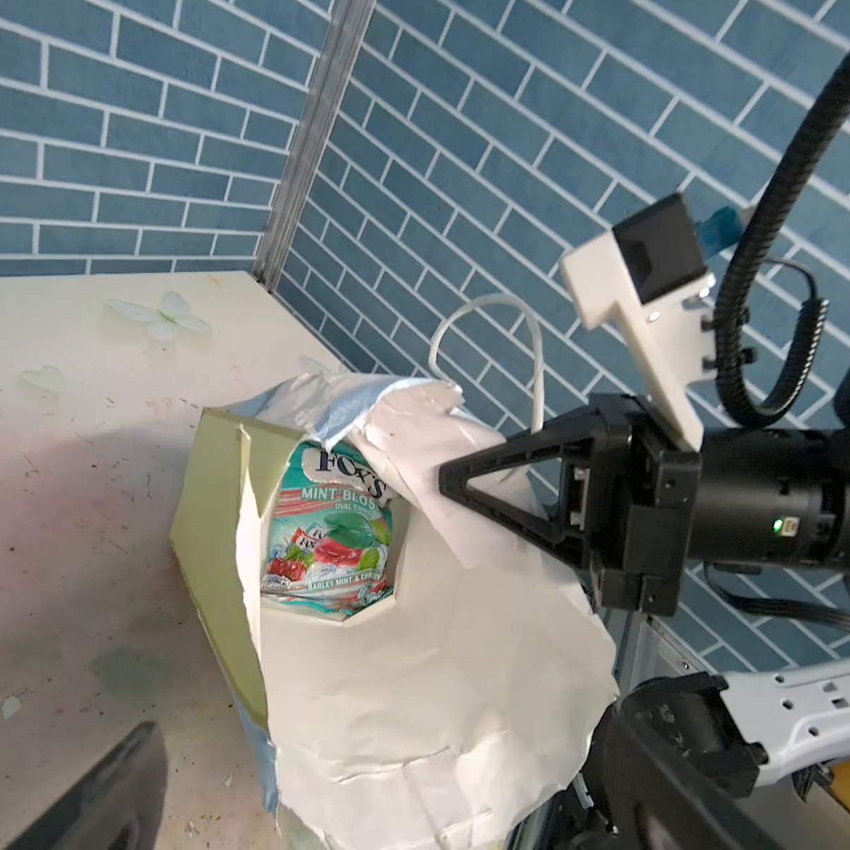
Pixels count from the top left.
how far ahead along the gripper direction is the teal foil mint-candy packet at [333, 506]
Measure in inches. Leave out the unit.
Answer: 9.9
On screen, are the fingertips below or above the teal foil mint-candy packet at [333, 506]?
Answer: below
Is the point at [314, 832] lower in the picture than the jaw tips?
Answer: yes
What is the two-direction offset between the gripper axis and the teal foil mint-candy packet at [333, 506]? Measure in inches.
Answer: 1.6 left, 4.4 down
